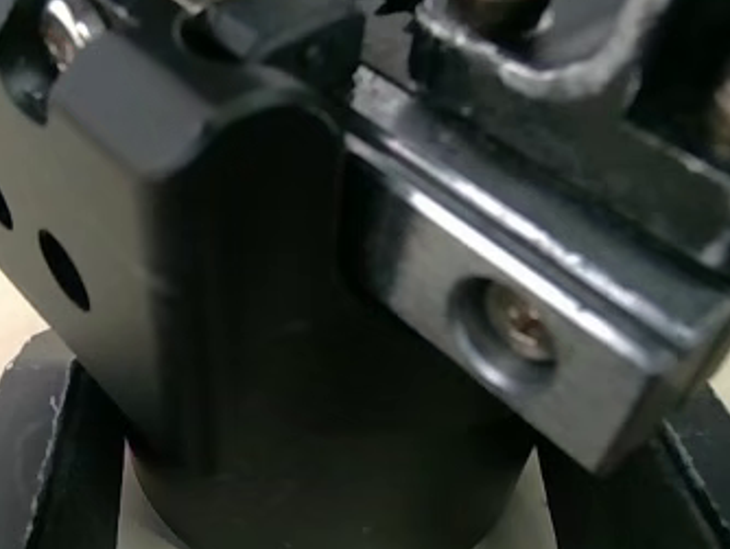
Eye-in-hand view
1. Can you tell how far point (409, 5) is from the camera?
62 mm
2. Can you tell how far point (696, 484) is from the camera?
68 mm
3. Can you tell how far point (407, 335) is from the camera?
63 mm
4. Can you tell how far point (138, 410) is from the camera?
65 mm
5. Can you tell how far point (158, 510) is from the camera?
85 mm
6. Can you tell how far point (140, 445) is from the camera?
77 mm
